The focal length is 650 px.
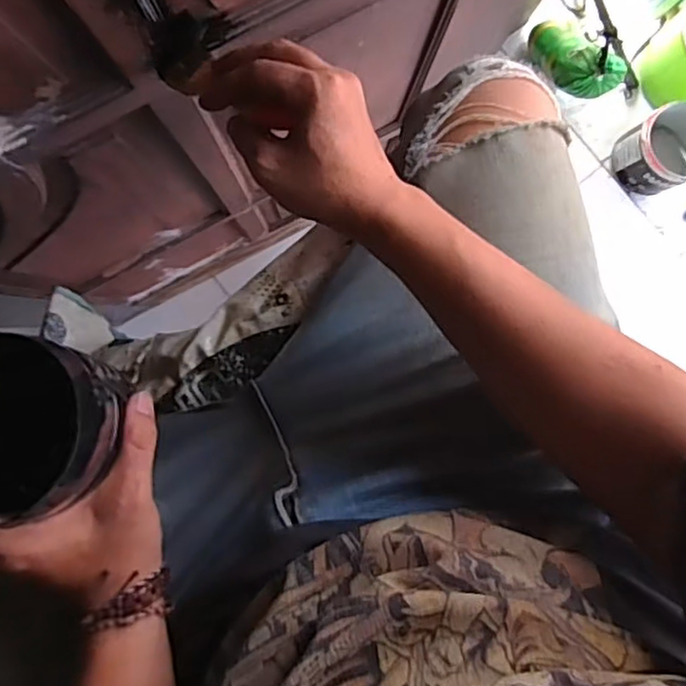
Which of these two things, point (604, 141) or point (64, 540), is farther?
point (604, 141)

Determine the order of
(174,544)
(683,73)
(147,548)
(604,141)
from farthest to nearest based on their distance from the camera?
(604,141) > (683,73) > (174,544) > (147,548)

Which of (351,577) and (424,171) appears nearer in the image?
(351,577)

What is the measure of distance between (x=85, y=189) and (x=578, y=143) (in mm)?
1284

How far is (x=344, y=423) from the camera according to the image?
421 mm

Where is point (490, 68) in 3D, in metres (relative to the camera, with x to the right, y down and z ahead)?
(0.114, -0.213, 0.478)

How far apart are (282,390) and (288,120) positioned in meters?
0.181

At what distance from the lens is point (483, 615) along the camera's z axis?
0.952 feet

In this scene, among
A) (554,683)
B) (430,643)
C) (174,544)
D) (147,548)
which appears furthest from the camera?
(174,544)

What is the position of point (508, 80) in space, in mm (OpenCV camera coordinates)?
(127, -202, 473)

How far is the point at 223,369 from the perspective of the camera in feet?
1.698

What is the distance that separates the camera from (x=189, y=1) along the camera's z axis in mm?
409

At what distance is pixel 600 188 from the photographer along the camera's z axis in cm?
149.5

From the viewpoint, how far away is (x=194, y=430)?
1.469 feet

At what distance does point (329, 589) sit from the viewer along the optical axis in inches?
13.18

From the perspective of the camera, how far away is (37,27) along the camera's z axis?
35.3cm

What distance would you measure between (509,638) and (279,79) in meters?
0.290

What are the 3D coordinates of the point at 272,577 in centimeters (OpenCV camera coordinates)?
(-3.7, 12.0, 35.6)

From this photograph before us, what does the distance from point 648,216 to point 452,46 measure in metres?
1.047

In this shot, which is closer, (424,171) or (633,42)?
(424,171)

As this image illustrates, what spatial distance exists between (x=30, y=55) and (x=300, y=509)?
31.1 cm

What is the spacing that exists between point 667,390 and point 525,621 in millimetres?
121

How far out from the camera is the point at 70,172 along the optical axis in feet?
1.874
